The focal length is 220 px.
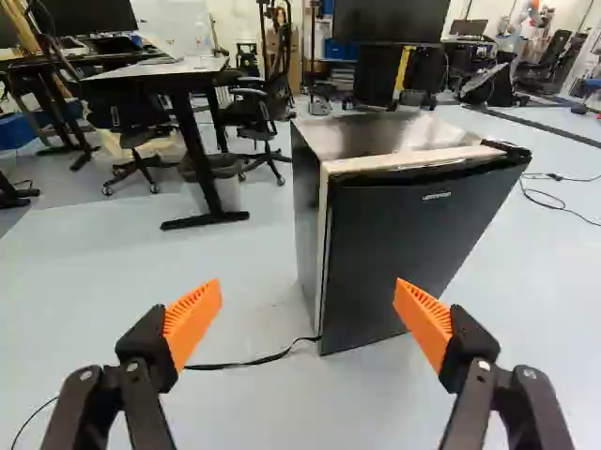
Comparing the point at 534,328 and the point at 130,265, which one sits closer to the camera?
the point at 534,328

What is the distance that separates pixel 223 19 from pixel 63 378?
4.503 metres

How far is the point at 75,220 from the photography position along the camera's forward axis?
1570 mm

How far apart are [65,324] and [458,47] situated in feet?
25.131

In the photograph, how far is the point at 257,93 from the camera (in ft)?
4.608

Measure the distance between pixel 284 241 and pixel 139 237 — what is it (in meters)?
0.936

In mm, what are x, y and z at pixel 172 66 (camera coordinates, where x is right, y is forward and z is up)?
(-588, 940, 722)

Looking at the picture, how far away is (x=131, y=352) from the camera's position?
4.25 inches

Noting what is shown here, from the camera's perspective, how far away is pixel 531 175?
2.208m

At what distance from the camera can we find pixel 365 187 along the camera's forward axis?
16.58 inches

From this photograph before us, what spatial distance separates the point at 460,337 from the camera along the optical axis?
0.383 feet

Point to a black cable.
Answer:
(239, 364)

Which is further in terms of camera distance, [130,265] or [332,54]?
[332,54]

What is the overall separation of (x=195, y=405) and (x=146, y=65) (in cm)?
145.6

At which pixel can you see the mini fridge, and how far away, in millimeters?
(362, 138), 563 millimeters

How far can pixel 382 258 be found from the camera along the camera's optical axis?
576mm

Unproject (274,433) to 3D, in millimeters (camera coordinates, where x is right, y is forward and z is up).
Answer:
(-117, 735, -659)

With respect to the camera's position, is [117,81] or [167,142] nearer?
[117,81]

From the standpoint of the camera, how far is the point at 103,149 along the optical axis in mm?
2593
